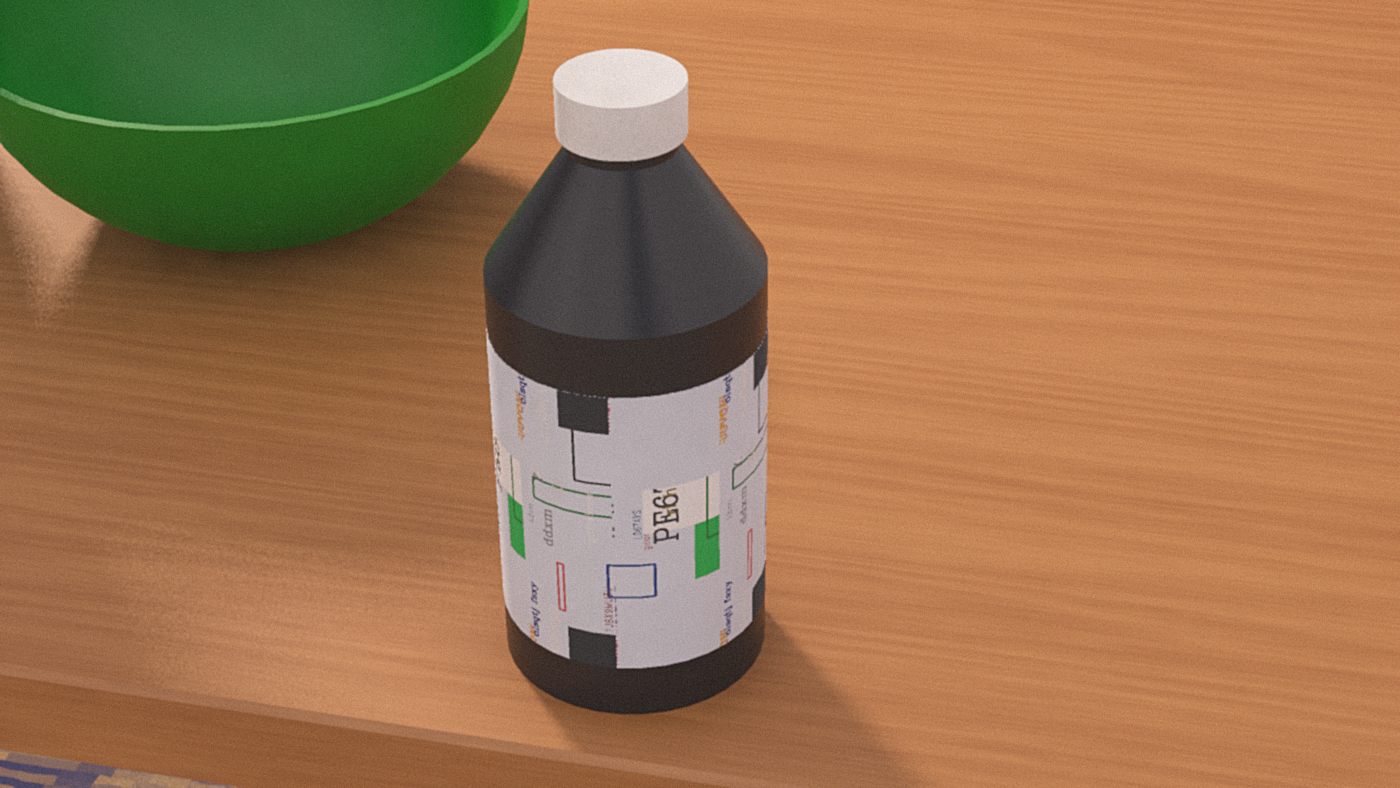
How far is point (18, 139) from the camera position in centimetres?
73.6

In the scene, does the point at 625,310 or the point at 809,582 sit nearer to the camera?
the point at 625,310

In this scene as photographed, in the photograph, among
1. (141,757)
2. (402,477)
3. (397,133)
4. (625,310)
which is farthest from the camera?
(397,133)

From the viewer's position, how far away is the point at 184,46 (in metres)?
0.86

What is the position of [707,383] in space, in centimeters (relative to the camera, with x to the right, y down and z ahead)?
(0.2, -0.2, 54.9)

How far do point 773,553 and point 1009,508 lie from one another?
0.225 ft

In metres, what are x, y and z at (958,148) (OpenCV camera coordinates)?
(0.091, -0.086, 0.845)

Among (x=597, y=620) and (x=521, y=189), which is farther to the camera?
(x=521, y=189)

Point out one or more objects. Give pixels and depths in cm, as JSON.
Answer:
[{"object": "bowl", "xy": [245, 84], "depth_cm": 86.3}]

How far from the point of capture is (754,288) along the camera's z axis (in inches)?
21.71

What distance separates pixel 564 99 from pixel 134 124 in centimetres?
22.7

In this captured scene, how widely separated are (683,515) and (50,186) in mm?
291

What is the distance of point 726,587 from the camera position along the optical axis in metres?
0.58

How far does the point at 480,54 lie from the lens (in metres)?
0.75

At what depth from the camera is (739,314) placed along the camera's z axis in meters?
0.55

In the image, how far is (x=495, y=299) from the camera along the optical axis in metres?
0.55

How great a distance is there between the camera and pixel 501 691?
0.60 meters

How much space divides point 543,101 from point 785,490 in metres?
0.26
